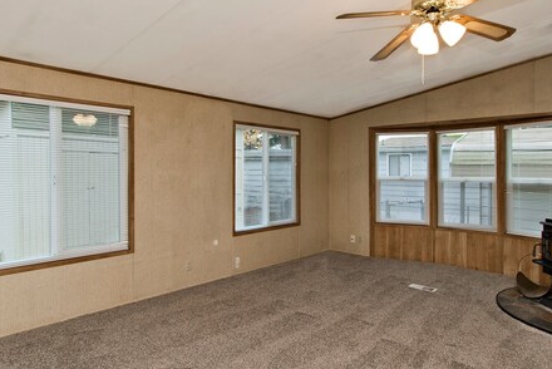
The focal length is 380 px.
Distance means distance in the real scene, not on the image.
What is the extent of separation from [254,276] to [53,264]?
2269mm

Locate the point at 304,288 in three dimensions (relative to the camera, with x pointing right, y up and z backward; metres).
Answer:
(0.35, -1.22, -4.52)

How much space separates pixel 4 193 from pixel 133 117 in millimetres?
1305

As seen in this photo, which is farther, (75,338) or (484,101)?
(484,101)

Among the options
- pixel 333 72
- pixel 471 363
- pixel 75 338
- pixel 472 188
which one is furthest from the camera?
pixel 472 188

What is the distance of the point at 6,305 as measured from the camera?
11.1ft

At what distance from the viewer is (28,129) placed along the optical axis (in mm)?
3510

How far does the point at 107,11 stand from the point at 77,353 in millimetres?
2467

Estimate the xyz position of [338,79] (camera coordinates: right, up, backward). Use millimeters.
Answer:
(752, 1250, -4466)

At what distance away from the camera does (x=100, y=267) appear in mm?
3930

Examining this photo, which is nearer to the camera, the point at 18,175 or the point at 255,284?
the point at 18,175

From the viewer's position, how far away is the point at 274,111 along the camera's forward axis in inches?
222

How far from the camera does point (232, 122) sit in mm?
5079

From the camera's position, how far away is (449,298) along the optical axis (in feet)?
13.1

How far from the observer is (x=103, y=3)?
249cm

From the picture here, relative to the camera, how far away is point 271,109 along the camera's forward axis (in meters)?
5.59

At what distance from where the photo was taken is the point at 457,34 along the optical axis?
2.22 m

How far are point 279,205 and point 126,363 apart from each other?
339cm

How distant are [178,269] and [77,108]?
79.0 inches

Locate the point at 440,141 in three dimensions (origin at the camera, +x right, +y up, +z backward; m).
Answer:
(2.46, 0.64, -5.45)

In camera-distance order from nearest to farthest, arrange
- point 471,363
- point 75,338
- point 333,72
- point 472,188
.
point 471,363 < point 75,338 < point 333,72 < point 472,188

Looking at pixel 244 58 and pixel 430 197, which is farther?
pixel 430 197

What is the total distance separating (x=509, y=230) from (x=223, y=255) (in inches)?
149
